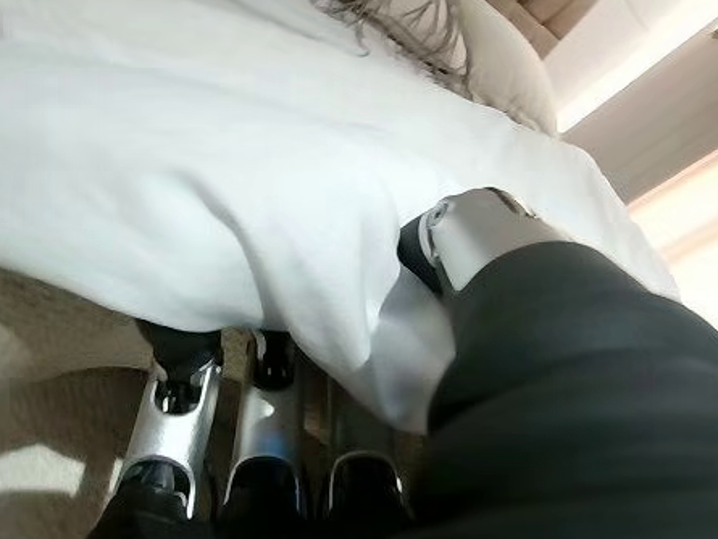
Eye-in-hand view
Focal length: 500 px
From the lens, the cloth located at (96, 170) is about 3.3 inches away.
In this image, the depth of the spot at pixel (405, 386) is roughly 3.6 inches.
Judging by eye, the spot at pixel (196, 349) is 3.5 inches from the camera.
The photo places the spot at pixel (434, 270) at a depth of 3.5 inches.
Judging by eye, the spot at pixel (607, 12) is 81.7 inches from the camera.
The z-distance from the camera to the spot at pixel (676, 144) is 104.9 inches.
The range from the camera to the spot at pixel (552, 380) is 2.1 inches.
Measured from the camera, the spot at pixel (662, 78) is 97.7 inches away.
